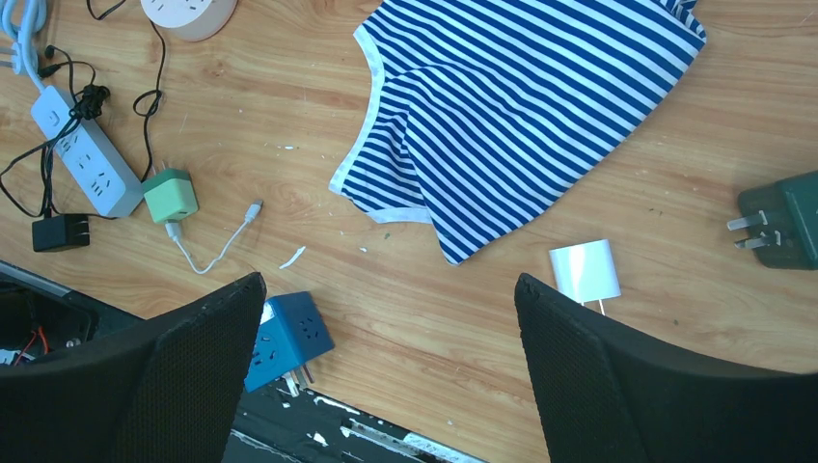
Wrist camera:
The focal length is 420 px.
The real width of the black plug @ x=61, y=233 is roughly 0.038 meters.
Looking at the striped cloth and the black plug @ x=61, y=233, the one further back is the black plug.
The scene depth at the white power strip @ x=95, y=163 is 0.428 meters.
